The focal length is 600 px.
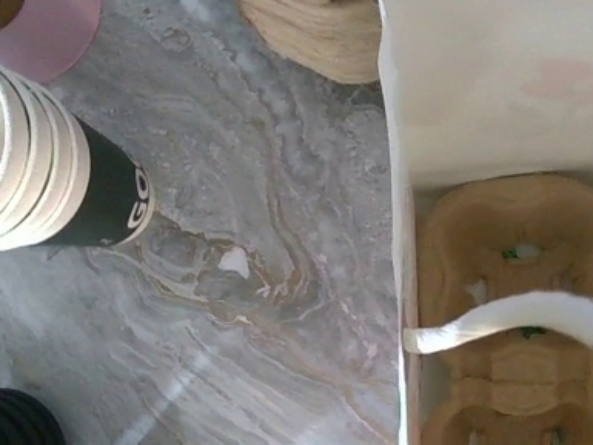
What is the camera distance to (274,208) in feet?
1.288

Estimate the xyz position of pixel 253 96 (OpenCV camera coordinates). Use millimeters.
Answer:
(-27, -82, 407)

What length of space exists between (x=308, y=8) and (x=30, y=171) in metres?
0.141

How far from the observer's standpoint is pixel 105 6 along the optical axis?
44.4 centimetres

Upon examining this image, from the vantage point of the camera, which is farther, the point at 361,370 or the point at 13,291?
the point at 13,291

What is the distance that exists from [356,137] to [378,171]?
0.086 feet

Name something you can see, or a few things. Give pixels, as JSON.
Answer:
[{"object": "cardboard tray", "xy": [522, 251]}]

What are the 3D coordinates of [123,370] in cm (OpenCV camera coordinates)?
(-11.4, 9.8, 40.2)

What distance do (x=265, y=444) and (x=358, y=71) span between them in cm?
23.1

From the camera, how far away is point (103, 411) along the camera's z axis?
15.80 inches

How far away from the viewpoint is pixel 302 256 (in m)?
0.384

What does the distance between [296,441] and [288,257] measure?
115 millimetres

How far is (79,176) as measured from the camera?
1.021ft

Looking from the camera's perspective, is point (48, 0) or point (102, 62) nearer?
point (48, 0)

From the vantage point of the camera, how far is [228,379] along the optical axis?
384mm

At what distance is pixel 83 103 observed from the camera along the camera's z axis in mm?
437

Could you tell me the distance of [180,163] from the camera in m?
0.413

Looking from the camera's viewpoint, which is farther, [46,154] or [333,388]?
[333,388]
